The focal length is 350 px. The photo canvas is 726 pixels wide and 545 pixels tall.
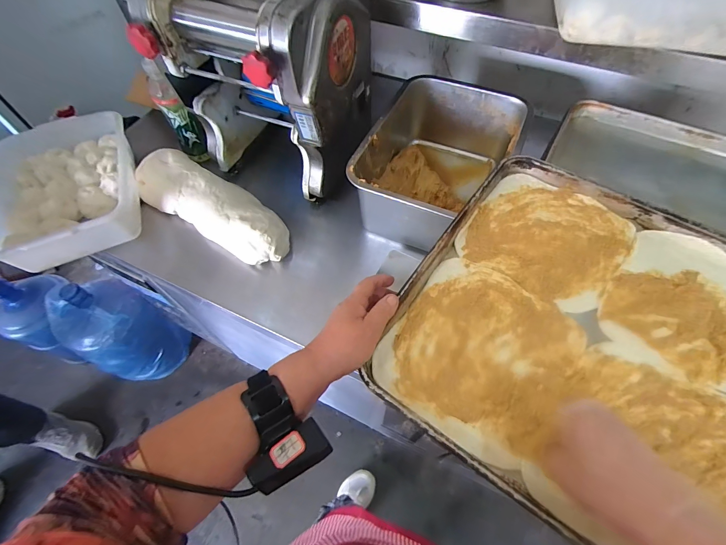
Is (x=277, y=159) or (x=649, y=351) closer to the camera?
(x=649, y=351)

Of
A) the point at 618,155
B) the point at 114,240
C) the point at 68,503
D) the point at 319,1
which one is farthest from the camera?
the point at 114,240

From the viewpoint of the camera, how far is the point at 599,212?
47.6 cm

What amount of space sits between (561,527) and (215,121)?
32.07 inches

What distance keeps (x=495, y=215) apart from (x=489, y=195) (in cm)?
3.9

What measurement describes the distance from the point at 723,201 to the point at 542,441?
0.527 metres

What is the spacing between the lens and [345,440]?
4.084ft

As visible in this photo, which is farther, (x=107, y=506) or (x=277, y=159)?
(x=277, y=159)

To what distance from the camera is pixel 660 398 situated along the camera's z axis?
0.349 meters

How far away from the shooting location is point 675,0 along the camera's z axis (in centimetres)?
42.1

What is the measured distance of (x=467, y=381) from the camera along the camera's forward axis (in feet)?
1.202

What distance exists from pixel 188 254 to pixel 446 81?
675 millimetres

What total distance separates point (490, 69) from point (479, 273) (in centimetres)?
72.2

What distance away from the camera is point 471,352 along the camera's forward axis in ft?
1.251

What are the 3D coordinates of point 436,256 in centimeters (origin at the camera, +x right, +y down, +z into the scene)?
(9.2, -2.0, 43.0)

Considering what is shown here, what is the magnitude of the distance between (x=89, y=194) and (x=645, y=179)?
1062mm

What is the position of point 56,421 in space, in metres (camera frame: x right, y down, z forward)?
(-1.036, 0.503, 1.169)

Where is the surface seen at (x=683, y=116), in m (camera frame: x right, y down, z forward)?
(0.721, -0.350, 0.777)

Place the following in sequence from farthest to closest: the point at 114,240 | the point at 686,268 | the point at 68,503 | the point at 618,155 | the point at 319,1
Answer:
1. the point at 114,240
2. the point at 618,155
3. the point at 319,1
4. the point at 686,268
5. the point at 68,503

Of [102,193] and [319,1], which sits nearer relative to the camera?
[319,1]

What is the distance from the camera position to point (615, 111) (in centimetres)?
60.4

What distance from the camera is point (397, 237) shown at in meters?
0.684

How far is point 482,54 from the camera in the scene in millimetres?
870
